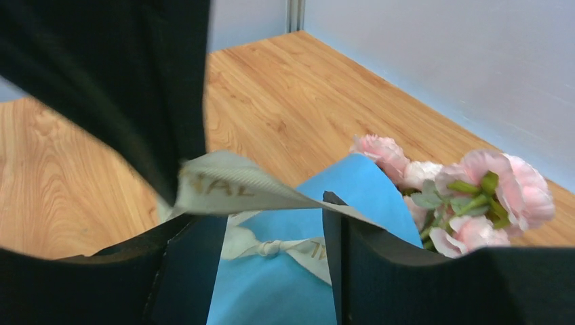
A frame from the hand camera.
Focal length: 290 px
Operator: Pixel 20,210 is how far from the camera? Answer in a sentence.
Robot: It's roughly 32.4 cm from the lens.
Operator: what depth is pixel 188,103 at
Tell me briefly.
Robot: About 7.8 cm from the camera.
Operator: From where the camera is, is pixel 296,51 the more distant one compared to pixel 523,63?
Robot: Yes.
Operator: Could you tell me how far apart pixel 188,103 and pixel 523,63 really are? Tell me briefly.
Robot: ~45.7 cm
